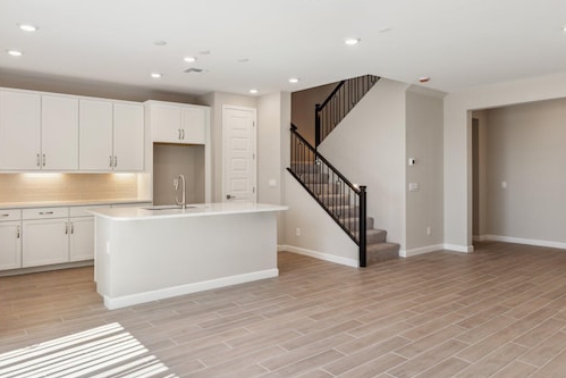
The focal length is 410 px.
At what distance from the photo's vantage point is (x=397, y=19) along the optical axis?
3952 mm

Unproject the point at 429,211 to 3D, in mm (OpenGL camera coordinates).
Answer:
(2649, -402, -7716)

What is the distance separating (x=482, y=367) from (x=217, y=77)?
16.3ft

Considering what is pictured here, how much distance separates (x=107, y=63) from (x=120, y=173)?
82.7 inches

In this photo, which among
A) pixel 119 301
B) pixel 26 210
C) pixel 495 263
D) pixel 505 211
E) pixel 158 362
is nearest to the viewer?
pixel 158 362

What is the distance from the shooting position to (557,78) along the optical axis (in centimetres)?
641

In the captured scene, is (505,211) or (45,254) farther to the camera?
(505,211)

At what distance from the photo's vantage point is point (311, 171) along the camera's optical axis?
8733 millimetres

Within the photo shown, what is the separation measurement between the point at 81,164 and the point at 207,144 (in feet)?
6.90

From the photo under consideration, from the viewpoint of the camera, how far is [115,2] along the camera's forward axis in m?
3.42

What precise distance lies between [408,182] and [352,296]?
3.02 m

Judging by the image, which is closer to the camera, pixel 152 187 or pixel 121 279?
pixel 121 279

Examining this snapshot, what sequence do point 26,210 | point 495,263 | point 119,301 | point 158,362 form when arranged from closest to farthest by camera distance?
point 158,362, point 119,301, point 26,210, point 495,263

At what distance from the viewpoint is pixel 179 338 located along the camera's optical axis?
362 cm

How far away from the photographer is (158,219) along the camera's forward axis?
4591 millimetres

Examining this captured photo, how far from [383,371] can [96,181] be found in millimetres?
5615

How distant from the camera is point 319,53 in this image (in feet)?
16.6

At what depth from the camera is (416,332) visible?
390 centimetres

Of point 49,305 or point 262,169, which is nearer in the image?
point 49,305

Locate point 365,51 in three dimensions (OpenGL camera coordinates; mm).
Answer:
(992, 1657, -4981)

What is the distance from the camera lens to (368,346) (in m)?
3.55

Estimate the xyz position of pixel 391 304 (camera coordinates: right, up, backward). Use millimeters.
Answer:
(1186, -1262, -4675)

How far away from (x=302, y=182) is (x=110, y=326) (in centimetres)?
426
